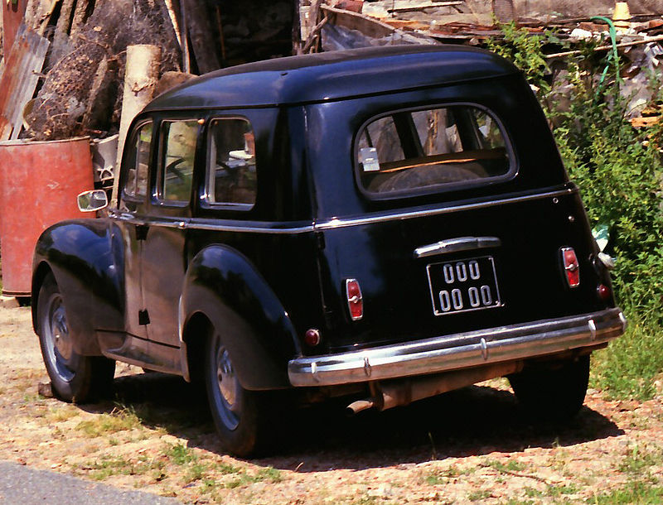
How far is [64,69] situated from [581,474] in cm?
885

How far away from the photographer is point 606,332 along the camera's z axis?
19.1 feet

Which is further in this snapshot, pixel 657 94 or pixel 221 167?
pixel 657 94

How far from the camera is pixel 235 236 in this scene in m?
5.94

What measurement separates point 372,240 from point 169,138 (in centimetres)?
181

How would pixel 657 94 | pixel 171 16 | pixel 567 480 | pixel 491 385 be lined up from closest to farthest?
1. pixel 567 480
2. pixel 491 385
3. pixel 657 94
4. pixel 171 16

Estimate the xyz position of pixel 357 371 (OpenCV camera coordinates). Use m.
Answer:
(0.12, 0.53, 5.44)

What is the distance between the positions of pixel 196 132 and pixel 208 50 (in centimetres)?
827

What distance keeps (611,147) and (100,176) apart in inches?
212

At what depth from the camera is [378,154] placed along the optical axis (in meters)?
6.05

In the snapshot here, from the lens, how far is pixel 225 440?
6203 millimetres

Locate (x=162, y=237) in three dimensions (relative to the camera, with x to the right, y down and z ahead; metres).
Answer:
(-0.93, -0.08, 6.69)

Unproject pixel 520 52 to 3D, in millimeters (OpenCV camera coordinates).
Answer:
(1475, -1566, 9500)

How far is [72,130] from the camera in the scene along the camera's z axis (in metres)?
12.6

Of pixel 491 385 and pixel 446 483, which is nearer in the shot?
pixel 446 483

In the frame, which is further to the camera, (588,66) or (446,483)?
(588,66)

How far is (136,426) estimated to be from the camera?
713 centimetres

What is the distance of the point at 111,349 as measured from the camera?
7359mm

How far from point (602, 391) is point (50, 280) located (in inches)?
141

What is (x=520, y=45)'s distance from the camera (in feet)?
31.0

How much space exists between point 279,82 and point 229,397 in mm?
1622

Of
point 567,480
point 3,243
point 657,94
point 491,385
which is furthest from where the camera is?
point 3,243

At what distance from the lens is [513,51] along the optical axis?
32.6 ft
